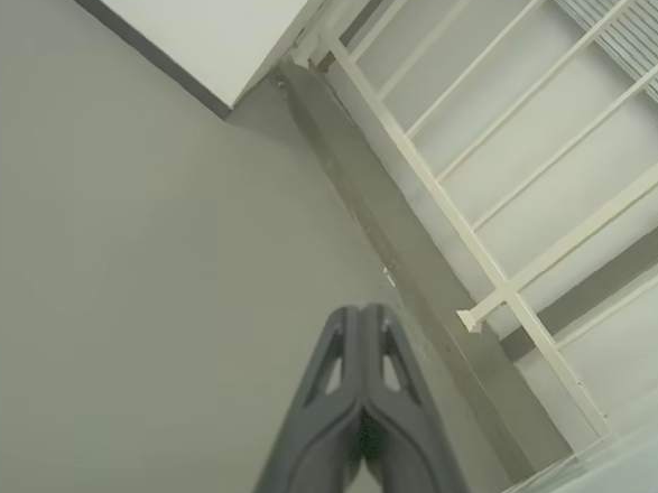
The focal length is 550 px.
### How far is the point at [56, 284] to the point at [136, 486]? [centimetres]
It comes to 32.2 cm.

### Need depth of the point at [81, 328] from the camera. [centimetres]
Its depth is about 83.5 cm.

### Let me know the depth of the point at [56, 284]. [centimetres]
About 85.2 cm from the camera.

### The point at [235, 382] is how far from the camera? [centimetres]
It's roughly 98.5 cm from the lens.

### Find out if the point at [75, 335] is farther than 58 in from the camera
No

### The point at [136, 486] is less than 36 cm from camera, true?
No

